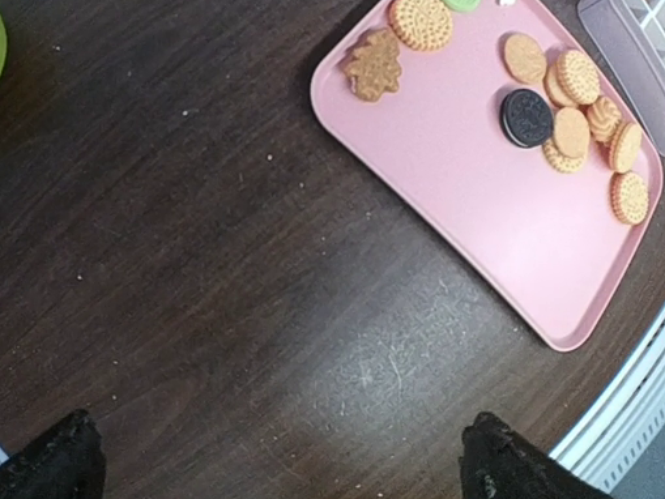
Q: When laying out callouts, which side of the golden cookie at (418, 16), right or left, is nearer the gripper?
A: Left.
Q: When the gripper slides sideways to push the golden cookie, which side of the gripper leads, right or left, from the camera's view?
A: Right.
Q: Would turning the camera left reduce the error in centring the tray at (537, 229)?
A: No.
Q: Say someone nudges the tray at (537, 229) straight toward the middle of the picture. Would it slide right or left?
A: Left.
